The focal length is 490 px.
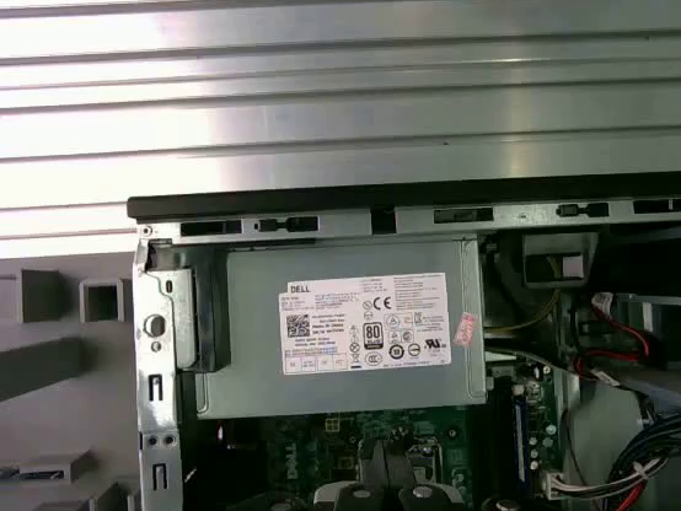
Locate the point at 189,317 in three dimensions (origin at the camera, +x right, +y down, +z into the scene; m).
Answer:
(-0.065, 0.027, 0.211)

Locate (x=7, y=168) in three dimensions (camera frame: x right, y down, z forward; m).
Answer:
(-0.262, -0.068, 0.388)

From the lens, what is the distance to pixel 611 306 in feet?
0.985

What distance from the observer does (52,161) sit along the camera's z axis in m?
0.388

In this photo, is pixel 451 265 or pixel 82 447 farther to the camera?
pixel 82 447

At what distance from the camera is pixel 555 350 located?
14.26 inches

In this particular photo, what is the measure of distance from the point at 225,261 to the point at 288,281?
3.0 cm

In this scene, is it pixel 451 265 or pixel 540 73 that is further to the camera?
pixel 540 73

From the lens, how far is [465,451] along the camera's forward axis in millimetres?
355

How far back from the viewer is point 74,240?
38.4cm

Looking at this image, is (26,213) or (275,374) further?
(26,213)

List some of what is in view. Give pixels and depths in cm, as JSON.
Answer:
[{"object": "thin blue strip", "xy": [9, 473], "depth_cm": 35.6}]

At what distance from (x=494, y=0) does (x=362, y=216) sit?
11.21 inches

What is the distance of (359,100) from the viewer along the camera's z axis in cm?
39.0

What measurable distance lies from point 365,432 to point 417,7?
0.336 metres

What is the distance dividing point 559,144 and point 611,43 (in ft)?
0.308

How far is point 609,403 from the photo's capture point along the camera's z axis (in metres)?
0.367

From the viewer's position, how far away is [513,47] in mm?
392
